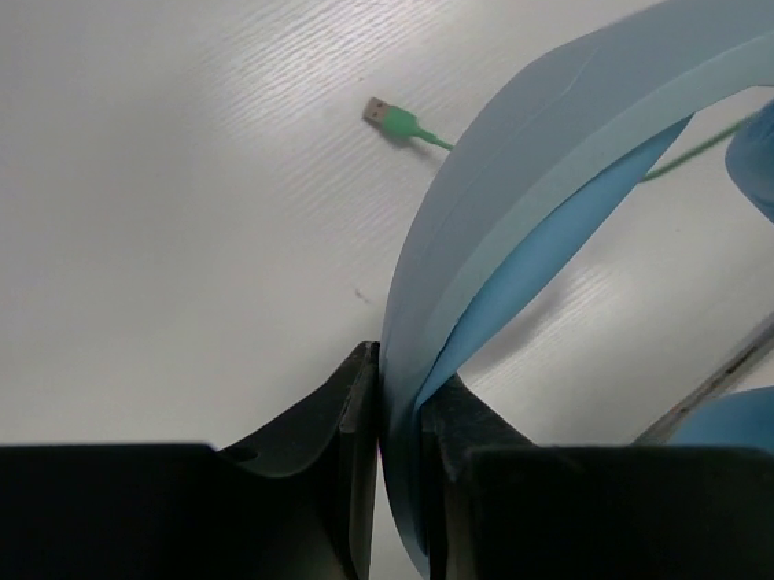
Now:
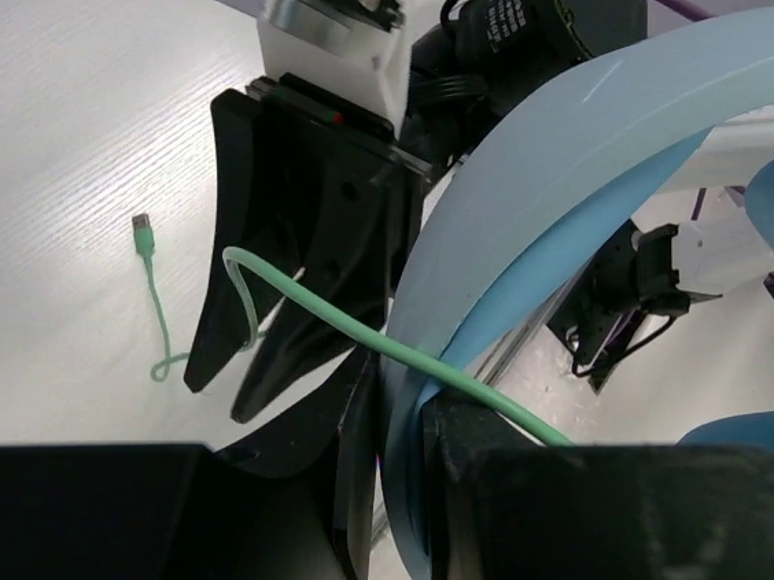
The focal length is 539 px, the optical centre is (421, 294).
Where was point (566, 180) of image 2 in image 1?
moved
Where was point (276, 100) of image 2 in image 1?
moved
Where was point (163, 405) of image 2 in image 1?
[315, 307]
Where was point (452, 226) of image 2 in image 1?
moved
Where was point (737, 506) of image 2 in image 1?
on the gripper
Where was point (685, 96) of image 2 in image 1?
moved
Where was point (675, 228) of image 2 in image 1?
out of view
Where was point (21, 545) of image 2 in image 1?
on the gripper
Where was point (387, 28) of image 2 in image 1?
moved
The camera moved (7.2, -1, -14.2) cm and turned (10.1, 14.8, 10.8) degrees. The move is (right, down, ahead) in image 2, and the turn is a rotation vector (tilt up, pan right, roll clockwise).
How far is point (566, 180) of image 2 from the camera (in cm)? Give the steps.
Match in image 1: it moved, so can't triangulate
Depth ≈ 8.7 cm
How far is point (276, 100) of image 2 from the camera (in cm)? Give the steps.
Match in image 1: it moved, so can't triangulate
Depth ≈ 19.1 cm
